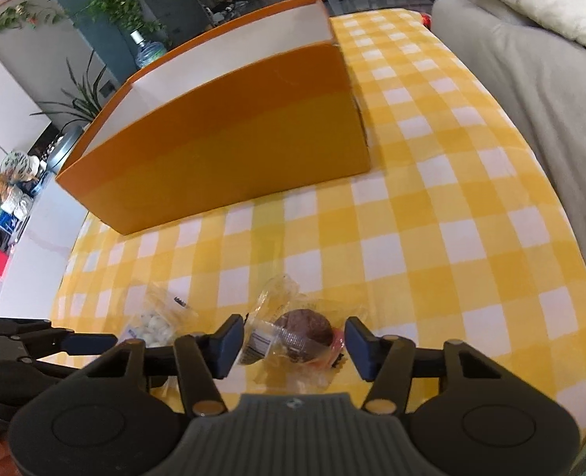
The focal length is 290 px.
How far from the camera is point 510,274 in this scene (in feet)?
0.492

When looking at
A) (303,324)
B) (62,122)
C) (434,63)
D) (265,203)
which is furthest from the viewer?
(62,122)

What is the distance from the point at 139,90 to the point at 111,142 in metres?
0.236

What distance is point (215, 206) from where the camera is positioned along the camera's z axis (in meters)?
0.273

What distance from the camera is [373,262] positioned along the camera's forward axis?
19.0 cm

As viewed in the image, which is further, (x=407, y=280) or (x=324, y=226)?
(x=324, y=226)

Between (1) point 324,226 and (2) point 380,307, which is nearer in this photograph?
(2) point 380,307

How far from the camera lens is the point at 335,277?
7.66 inches

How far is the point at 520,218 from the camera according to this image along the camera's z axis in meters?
0.164

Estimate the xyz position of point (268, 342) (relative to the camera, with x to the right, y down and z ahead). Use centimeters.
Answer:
(-1.2, 5.0, 13.5)

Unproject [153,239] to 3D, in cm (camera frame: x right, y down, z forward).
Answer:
(-14.9, 0.0, 28.9)

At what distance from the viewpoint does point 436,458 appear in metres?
0.037

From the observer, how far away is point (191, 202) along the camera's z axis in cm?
26.6

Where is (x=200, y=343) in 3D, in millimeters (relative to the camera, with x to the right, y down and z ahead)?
(-33, 37, 95)

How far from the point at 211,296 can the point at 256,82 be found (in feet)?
0.529

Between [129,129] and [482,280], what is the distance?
0.271 metres

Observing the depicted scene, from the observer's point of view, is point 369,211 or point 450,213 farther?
point 369,211

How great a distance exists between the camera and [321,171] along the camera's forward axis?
0.768 feet

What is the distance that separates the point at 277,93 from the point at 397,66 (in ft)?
0.776

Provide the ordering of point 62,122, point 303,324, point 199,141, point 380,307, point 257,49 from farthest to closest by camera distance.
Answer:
point 62,122 → point 257,49 → point 199,141 → point 380,307 → point 303,324

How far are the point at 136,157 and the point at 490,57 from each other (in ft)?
2.030

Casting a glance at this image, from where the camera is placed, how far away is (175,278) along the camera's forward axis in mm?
248

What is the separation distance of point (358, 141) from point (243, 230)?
0.119m
